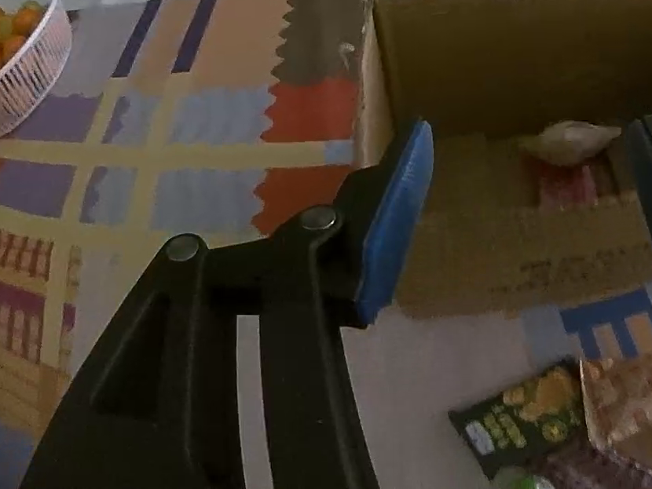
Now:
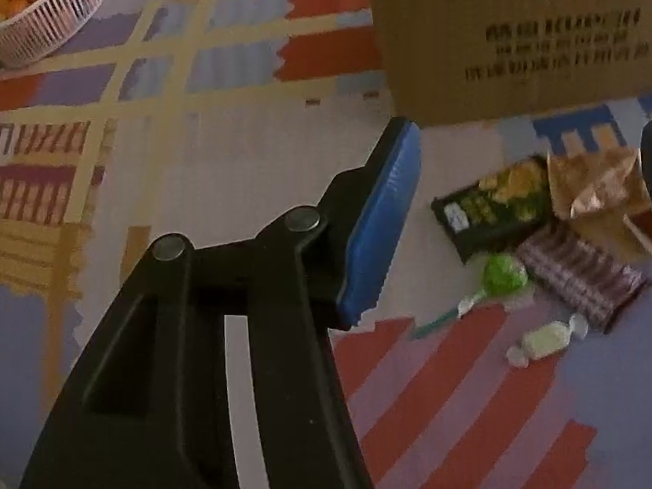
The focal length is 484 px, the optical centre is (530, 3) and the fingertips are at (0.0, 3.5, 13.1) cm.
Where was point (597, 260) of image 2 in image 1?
[630, 473]
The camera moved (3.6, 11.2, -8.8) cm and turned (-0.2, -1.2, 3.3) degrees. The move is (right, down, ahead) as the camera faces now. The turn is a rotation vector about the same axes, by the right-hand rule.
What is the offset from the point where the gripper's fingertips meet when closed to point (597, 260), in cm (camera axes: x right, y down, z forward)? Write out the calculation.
Same point in image 1: (630, 473)
Lens distortion: too large to triangulate
Depth by eye ≈ 26.2 cm
Right of the camera ≈ 4.0 cm
Down from the camera ≈ 15.6 cm
Offset = (right, down, depth) - fingertips = (4.0, 15.6, 26.2) - (0.0, 3.5, 13.1) = (4.0, 12.1, 13.1) cm
Between the fingers? no
